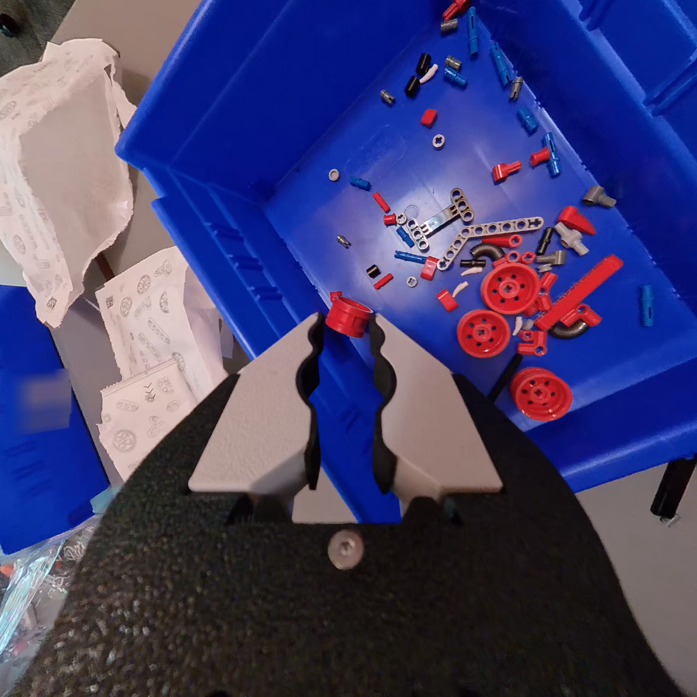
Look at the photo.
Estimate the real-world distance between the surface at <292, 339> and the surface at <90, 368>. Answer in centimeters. Roughly 36.7 cm in a straight line.
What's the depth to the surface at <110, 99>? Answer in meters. The depth is 0.235 m.
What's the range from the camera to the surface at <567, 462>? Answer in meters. 0.164 m from the camera.
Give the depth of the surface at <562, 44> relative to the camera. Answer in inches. The surface at <562, 44> sits about 5.5 in away.
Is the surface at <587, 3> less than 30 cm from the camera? Yep
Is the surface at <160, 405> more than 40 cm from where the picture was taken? Nope
